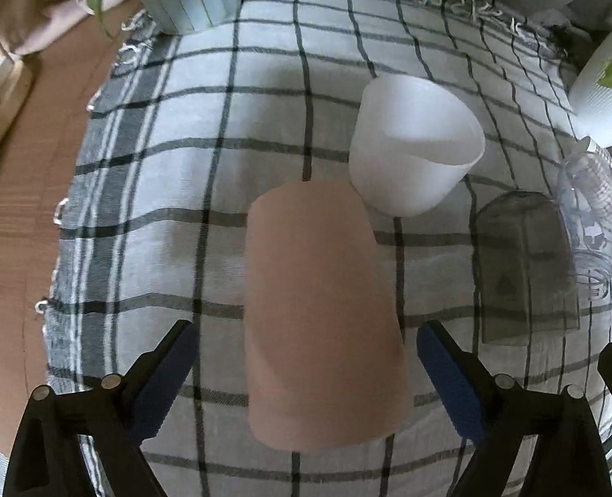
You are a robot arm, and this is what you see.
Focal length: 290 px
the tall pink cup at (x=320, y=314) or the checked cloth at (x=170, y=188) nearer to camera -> The tall pink cup.
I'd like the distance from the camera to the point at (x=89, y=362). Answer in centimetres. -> 14.0cm.
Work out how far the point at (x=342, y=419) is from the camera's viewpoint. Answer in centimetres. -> 8.5cm.
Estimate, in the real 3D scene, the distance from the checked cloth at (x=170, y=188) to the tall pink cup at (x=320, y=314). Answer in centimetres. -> 13.1cm.
